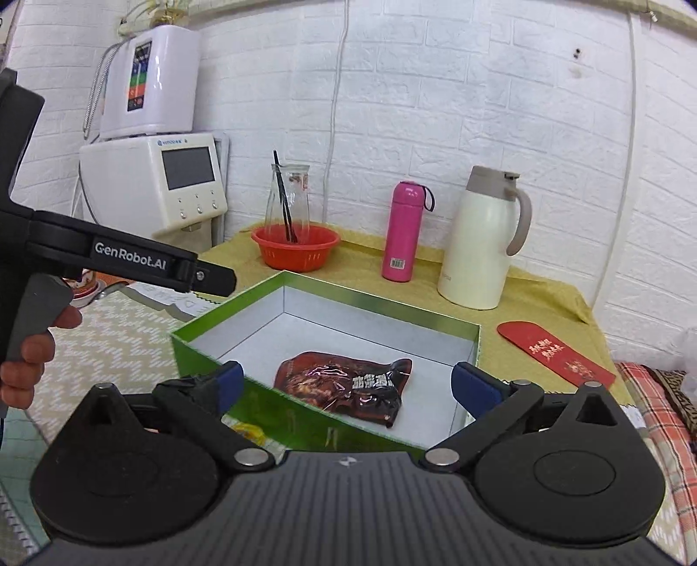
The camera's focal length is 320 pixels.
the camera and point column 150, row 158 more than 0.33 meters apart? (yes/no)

yes

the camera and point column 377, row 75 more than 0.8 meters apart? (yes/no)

no

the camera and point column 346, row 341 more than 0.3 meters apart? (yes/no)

yes

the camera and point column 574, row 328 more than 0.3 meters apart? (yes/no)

yes

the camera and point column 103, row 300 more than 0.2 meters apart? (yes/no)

yes

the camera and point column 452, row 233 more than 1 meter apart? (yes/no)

no

